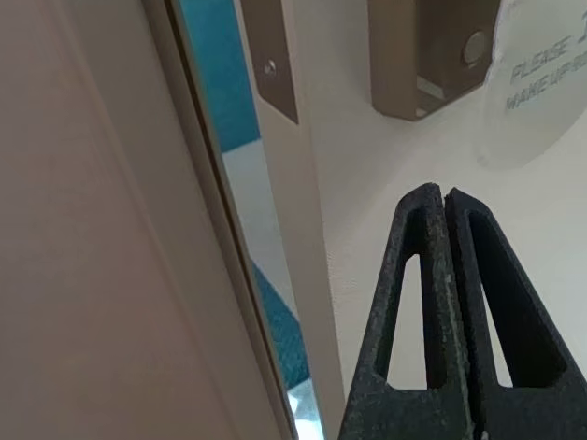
**Question:** Of point (101, 407) and point (299, 13), is the latter farther from the camera? Write 1 for yes and 0 for no.
**Answer:** 0

**Question:** What's the range from the camera to point (280, 6), in centimeters?
**Answer:** 22.5

**Question:** Give the depth of point (292, 212) relative to the camera. (in centimeters)
**Answer:** 31.0

